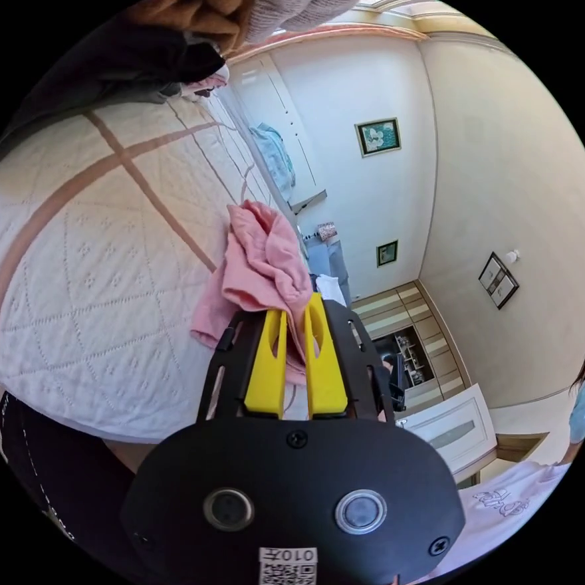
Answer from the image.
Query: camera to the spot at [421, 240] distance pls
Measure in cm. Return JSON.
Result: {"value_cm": 324.7}
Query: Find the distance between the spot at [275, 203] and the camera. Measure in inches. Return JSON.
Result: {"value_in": 41.5}
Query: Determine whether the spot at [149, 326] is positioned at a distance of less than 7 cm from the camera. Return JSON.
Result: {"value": false}
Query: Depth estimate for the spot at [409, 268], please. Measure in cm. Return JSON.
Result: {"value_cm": 386.4}
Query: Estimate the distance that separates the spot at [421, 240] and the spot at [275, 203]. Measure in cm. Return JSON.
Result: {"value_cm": 357.9}
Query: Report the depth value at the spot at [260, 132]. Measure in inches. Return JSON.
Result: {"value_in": 52.1}
